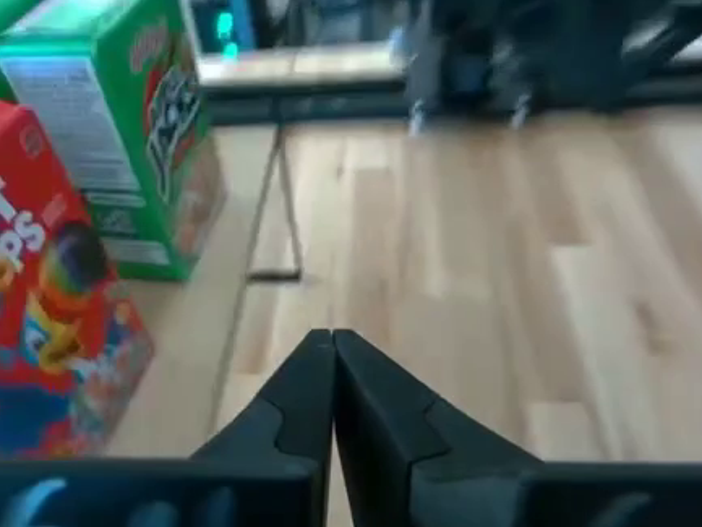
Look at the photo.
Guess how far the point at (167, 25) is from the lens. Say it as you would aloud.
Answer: Eight inches.
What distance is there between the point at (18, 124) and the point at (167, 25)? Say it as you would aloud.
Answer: Four inches.
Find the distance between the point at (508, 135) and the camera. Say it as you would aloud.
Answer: Twenty-three inches.
